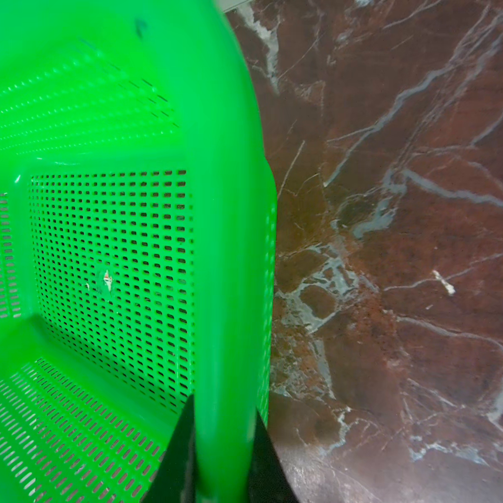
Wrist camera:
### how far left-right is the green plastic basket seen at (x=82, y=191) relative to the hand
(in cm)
Left 10.8 centimetres.

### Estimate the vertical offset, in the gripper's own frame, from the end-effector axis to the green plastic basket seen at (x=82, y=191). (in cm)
Up 2.6 centimetres.

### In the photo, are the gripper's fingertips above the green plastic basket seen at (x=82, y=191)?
No.

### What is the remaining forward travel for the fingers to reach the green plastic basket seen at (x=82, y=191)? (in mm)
Around 160 millimetres.

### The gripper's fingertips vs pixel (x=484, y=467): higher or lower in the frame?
Higher.

